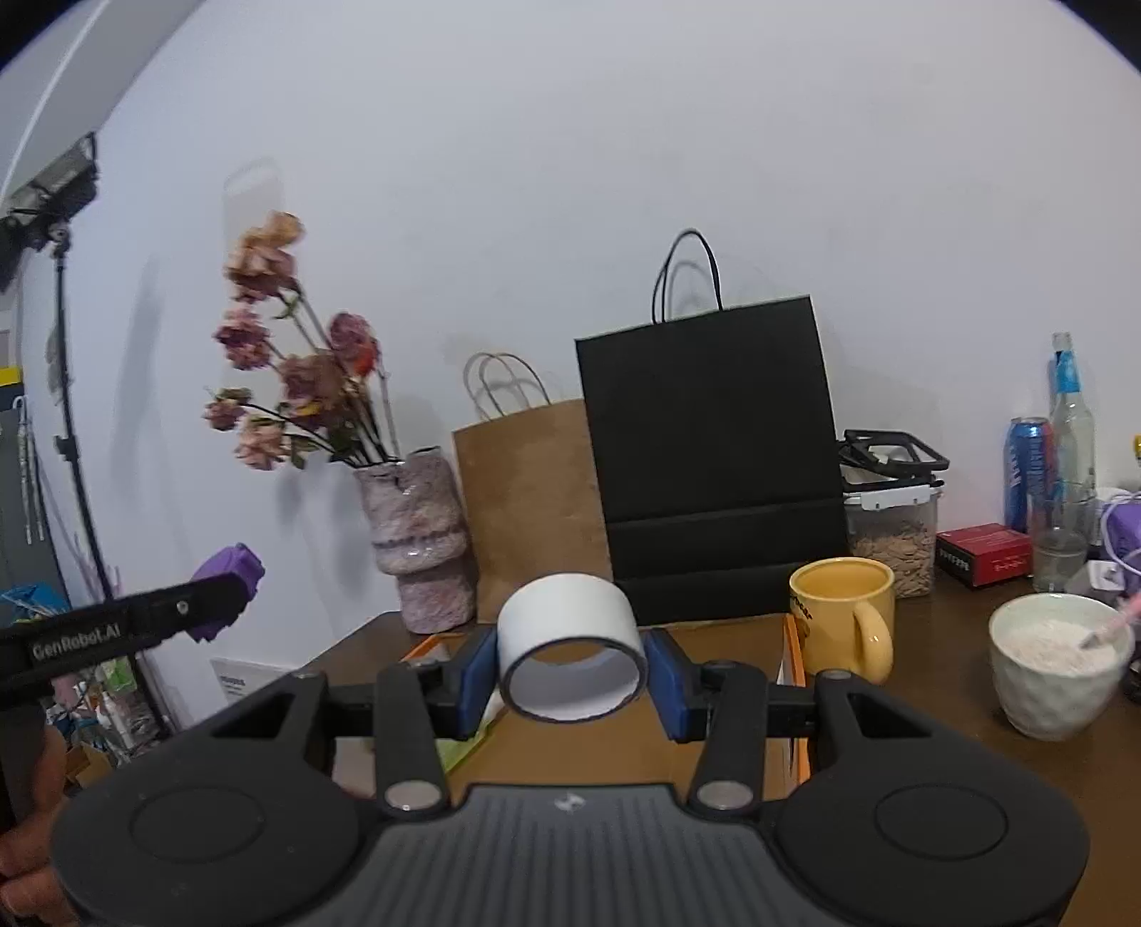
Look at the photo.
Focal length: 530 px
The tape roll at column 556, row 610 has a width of 3.6 centimetres.
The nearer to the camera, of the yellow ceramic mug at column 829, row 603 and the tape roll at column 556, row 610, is the tape roll.
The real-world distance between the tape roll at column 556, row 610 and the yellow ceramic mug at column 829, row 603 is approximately 33.0 centimetres.
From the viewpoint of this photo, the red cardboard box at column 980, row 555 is 44.1 centimetres away.
